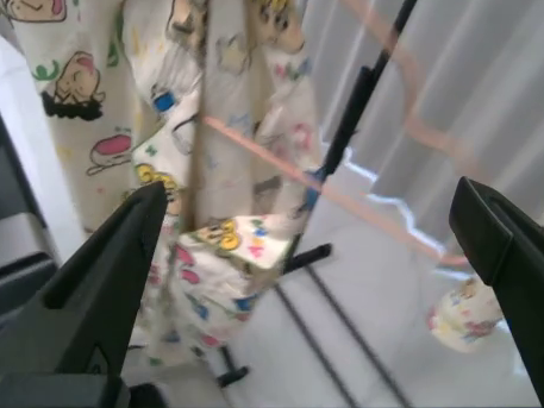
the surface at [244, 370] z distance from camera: 108.2 centimeters
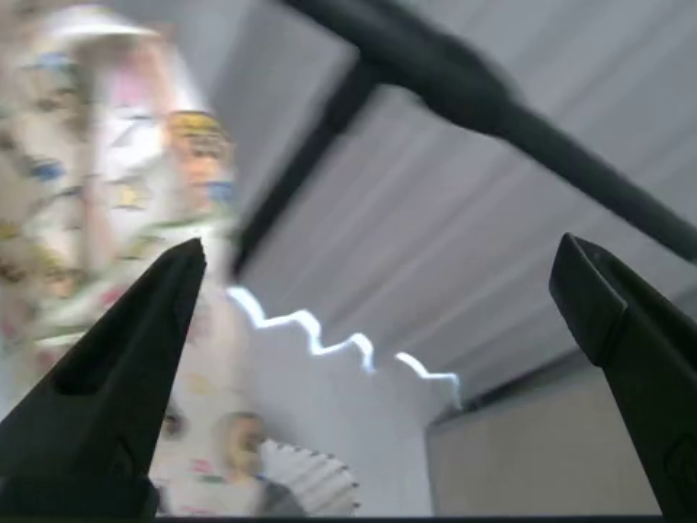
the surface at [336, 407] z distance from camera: 141.5 centimeters
